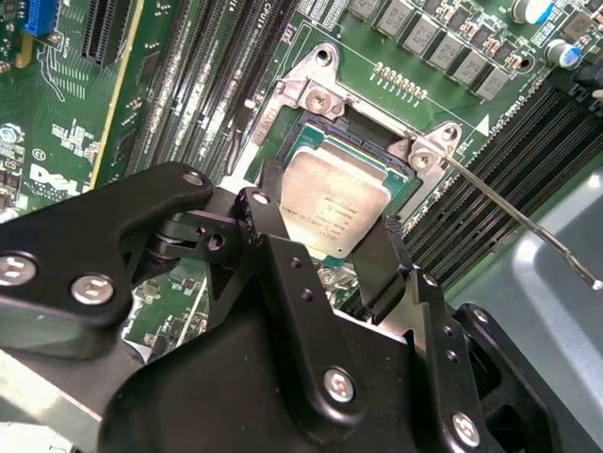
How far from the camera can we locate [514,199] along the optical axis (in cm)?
15.7

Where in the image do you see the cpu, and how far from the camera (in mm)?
(334,202), 145 mm

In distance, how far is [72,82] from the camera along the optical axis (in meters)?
0.13

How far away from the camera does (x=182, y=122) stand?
0.456 ft

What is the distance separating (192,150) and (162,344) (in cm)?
12.7

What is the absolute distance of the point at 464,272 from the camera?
181 mm

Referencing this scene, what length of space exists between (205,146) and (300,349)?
10.2cm

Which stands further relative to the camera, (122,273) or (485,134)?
(485,134)

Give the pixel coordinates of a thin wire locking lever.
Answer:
[517, 219]

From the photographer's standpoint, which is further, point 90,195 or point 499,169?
point 499,169

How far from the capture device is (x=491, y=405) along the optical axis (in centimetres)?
9.6

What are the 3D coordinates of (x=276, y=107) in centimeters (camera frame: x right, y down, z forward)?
(-0.9, -4.3, 13.7)

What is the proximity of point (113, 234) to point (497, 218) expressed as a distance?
152mm

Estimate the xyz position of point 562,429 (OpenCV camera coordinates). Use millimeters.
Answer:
(60, 47, 84)

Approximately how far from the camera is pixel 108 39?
0.382 feet

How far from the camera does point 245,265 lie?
9.6 cm

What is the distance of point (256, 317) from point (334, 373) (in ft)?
0.07

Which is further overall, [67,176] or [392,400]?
[67,176]

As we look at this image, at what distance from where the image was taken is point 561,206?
0.526ft
